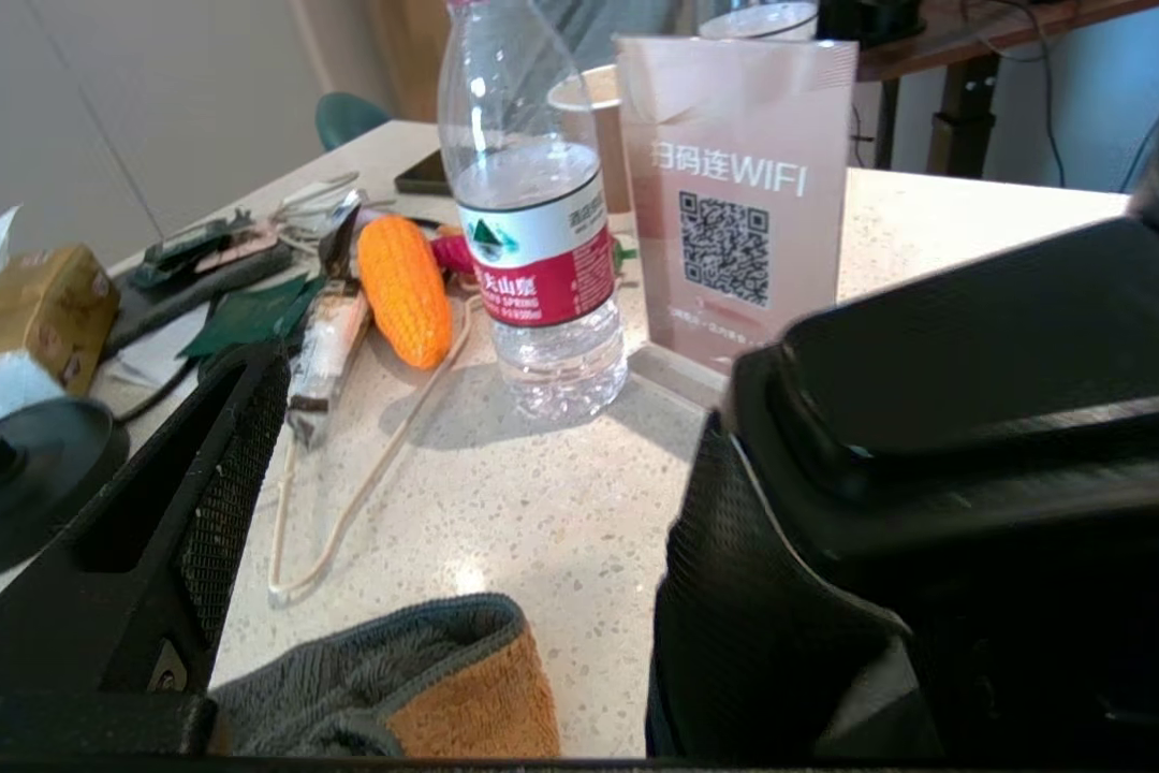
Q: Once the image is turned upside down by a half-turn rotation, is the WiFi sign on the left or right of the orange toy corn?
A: left
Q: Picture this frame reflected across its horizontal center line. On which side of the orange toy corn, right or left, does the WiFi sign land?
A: right
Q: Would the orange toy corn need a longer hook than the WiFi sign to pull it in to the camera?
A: yes
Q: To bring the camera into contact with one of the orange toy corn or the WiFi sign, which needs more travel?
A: the orange toy corn
